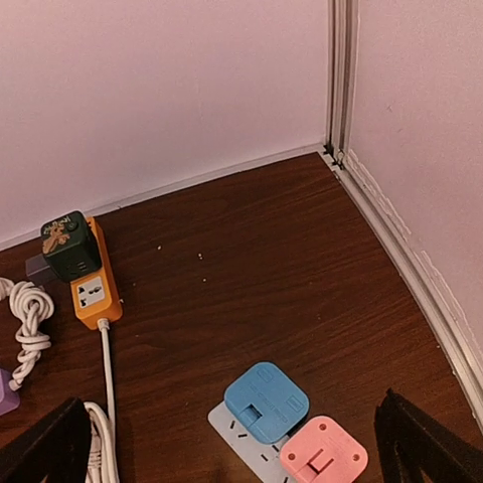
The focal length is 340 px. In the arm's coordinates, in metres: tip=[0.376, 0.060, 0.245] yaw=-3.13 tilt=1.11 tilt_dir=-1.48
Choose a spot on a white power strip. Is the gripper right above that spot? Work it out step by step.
White power strip: at (260, 457)
Where the gripper would land: (271, 455)
Error right in the image ≈ -0.010 m
Error up in the image ≈ -0.001 m
Image right, in the arm's axes = (cos(yaw), sin(yaw)) = (cos(-3.13), sin(-3.13)) = (-1.000, -0.012)
Image up, in the arm's axes = (-sin(yaw), cos(yaw)) = (0.012, -1.000)
Move = error right × image right + error up × image up = -0.010 × (-1.000, -0.012) + (-0.001) × (0.012, -1.000) = (0.010, 0.001) m
New position = tip + move = (0.376, 0.060) + (0.010, 0.001) = (0.386, 0.061) m
Length of the move = √(0.010² + 0.001²) = 0.010 m
Lined up (within 0.02 m)? 0.010 < 0.02, so yes
